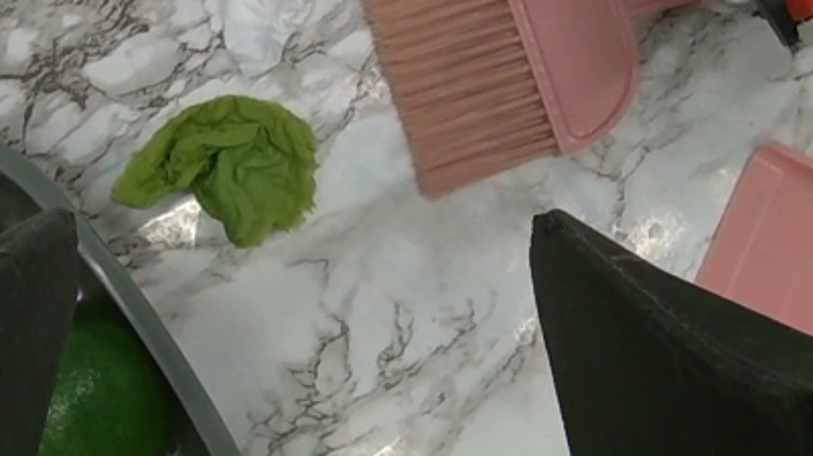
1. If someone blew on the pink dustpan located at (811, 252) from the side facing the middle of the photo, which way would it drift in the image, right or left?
right
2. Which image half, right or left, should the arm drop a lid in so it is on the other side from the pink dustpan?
left
